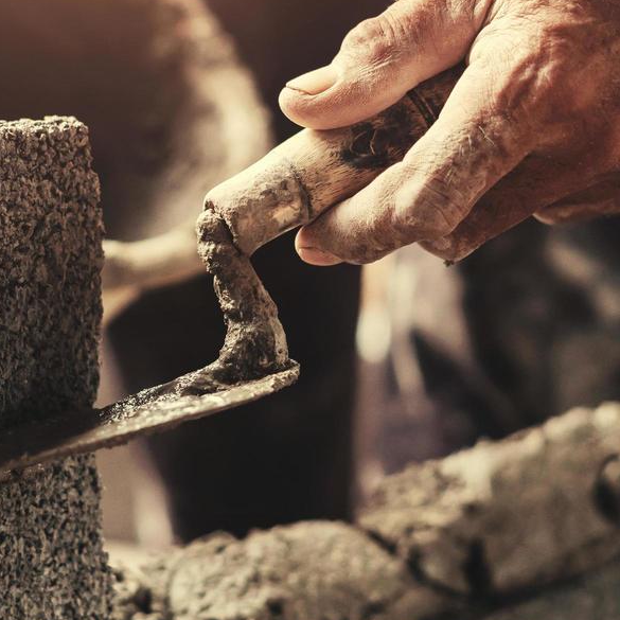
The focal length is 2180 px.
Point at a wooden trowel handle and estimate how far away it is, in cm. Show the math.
Location: (322, 166)
Edge pixels: (226, 223), (462, 70)
Apparent span = sqrt((462 - 226)^2 + (223 - 70)^2) = 281 px
Real span: about 7.7 cm
Depth = focal length * real span / apparent span = 2180 * 7.7 / 281 = 59.7 cm
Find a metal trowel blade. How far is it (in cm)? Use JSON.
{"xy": [45, 442], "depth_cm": 57.8}
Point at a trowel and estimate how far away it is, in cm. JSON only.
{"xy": [235, 289], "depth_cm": 59.3}
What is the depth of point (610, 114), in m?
0.615
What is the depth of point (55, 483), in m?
0.614
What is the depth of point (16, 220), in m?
0.593
